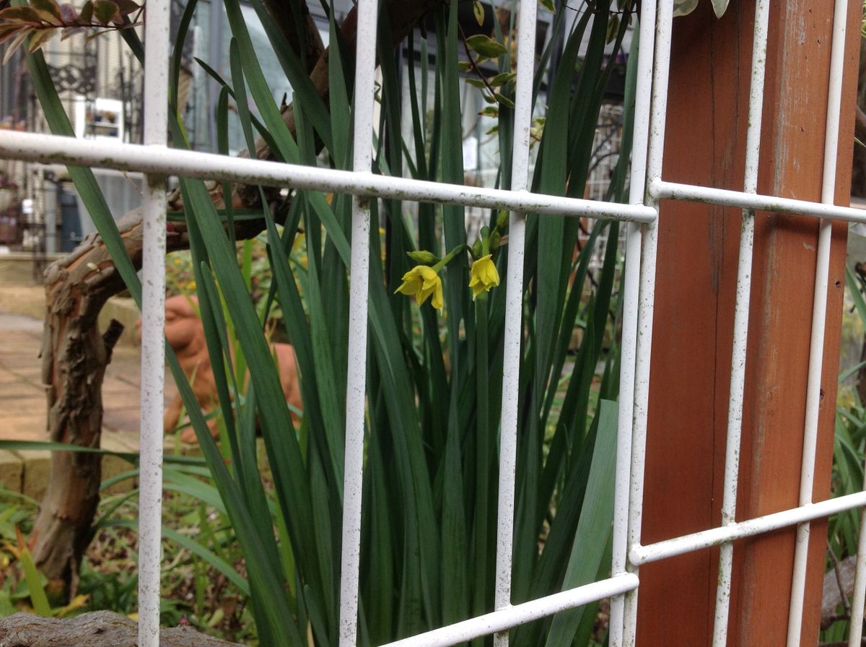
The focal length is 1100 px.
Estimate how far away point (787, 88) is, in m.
1.217
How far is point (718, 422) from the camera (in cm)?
123.7
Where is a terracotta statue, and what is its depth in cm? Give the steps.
Location: (200, 363)
Edge pixels: (138, 325), (299, 408)
Span in pixels = sqrt((299 - 138)**2 + (408 - 325)**2) = 181 px
True span ~ 38.0 cm
Depth = focal length * true span / span in pixels = 1100 * 38.0 / 181 = 230.9 cm
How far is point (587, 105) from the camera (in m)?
1.214
